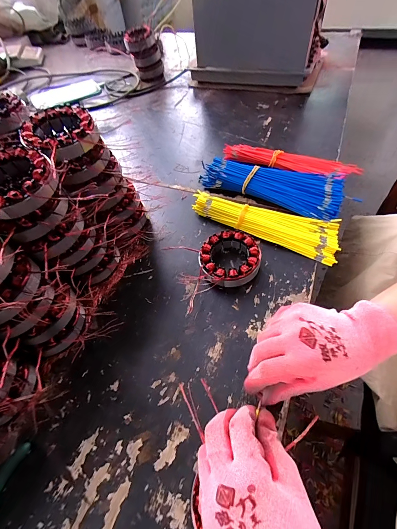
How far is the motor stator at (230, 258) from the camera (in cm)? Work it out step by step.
Endpoints: (198, 258), (261, 258)
Physical span ≈ 9.3 cm
Span in pixels = 261 - 198 = 63 px
Focal length ≈ 270 px
Depth = focal length · physical span / span in pixels = 270 · 9.3 / 63 = 39.9 cm
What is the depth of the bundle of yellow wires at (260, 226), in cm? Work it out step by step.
Endpoints: (192, 209), (338, 239)
Physical span ≈ 24.6 cm
Span in pixels = √((338 - 192)² + (239 - 209)²) = 149 px
Depth = focal length · physical span / span in pixels = 270 · 24.6 / 149 = 44.6 cm
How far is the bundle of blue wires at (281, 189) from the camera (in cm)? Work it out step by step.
Endpoints: (199, 177), (343, 198)
Physical span ≈ 26.3 cm
Span in pixels = √((343 - 199)² + (198 - 177)²) = 146 px
Depth = focal length · physical span / span in pixels = 270 · 26.3 / 146 = 48.6 cm
